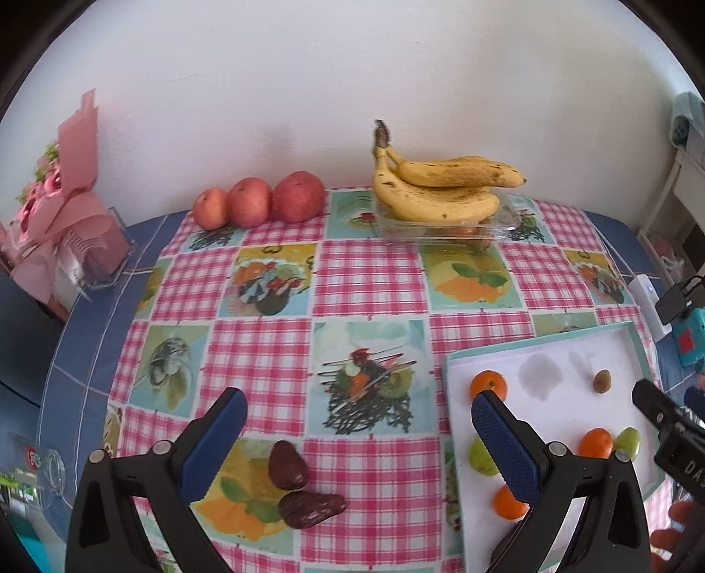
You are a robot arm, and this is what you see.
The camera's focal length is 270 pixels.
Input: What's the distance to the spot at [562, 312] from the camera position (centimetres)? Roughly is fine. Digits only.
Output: 27
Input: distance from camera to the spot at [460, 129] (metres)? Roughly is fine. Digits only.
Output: 0.33
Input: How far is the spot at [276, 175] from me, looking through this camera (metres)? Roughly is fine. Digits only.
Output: 0.41
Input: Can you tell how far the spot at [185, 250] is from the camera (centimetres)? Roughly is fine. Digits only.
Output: 37
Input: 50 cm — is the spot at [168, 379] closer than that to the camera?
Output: yes
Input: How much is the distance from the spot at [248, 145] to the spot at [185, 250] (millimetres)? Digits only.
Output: 202
